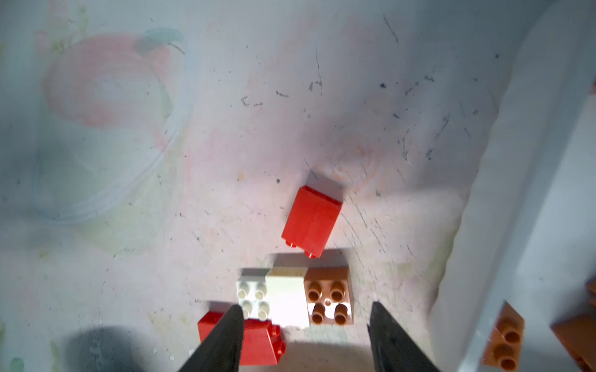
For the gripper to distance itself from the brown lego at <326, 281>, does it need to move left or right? left
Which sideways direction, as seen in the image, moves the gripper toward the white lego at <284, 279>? left
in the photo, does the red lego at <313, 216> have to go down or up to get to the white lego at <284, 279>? down
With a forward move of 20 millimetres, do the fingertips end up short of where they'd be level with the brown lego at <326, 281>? Yes
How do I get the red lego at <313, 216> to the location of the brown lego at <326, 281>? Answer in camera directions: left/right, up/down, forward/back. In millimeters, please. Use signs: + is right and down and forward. +9, +42, +1
